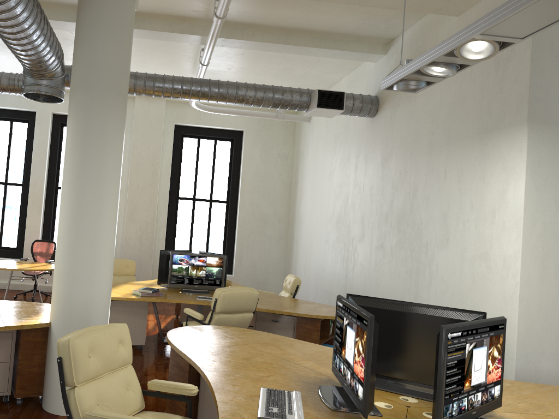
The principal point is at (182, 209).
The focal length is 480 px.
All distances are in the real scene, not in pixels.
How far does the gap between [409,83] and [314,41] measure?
340 centimetres

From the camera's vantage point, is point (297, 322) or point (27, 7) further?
point (297, 322)

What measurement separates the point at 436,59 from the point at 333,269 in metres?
5.36

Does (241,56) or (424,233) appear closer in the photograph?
(424,233)

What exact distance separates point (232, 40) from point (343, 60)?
1.99 metres

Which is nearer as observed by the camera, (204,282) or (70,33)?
(204,282)

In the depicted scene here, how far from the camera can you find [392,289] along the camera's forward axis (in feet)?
20.1

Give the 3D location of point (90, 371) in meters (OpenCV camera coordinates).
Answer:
(-0.51, 0.90, 2.68)

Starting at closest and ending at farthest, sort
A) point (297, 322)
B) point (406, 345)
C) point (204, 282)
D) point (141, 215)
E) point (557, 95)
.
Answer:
point (406, 345)
point (557, 95)
point (297, 322)
point (204, 282)
point (141, 215)

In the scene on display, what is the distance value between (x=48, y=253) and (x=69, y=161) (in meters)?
6.08

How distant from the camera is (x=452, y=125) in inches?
202

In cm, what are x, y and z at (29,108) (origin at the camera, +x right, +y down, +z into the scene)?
(-338, -223, 1065)

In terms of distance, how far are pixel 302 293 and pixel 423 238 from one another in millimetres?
4293

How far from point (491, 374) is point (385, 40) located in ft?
17.4

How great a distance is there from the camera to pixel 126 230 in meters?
10.5

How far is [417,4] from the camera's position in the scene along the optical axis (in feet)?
16.4

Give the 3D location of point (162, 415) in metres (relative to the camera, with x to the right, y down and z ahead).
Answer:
(-0.12, 1.24, 2.90)

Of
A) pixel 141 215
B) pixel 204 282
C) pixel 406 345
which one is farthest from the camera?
pixel 141 215

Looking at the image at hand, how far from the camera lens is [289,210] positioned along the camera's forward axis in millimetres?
10973

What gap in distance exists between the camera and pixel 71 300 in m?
4.08

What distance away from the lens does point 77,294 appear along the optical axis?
408 cm

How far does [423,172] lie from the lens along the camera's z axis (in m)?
5.63

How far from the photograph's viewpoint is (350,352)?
2.73 meters
